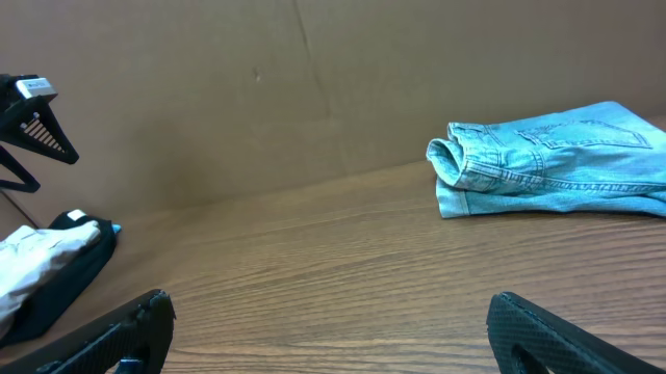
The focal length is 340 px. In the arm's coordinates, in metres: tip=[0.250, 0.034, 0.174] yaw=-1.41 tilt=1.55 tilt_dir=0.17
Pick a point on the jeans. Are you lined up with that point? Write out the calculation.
Jeans: at (577, 159)
Going straight down, the gripper lands: below the picture
Offset right in the picture ≈ 0.251 m
Offset up in the picture ≈ 0.292 m
Picture right, in the arm's axes = (cos(yaw), sin(yaw)) = (cos(-1.41), sin(-1.41)) = (0.160, -0.987)
Picture up, in the arm's axes = (-sin(yaw), cos(yaw)) = (0.987, 0.160)
Move = offset right × picture right + offset up × picture up = 0.251 × (0.160, -0.987) + 0.292 × (0.987, 0.160) = (0.328, -0.201) m
New position = tip + move = (0.250, 0.034) + (0.328, -0.201) = (0.578, -0.167) m
Length of the move = √(0.328² + (-0.201)²) = 0.385 m
Lined up (within 0.02 m)? 0.385 ≥ 0.02, so no
